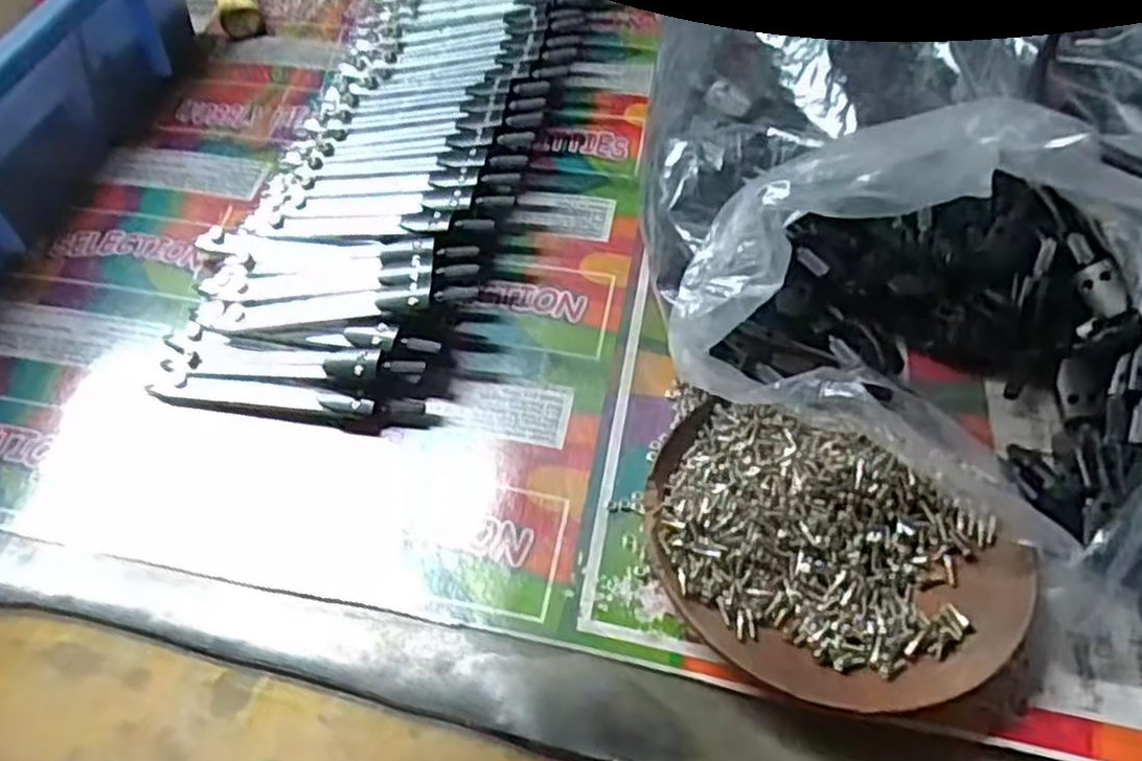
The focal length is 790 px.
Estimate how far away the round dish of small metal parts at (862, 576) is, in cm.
25.3
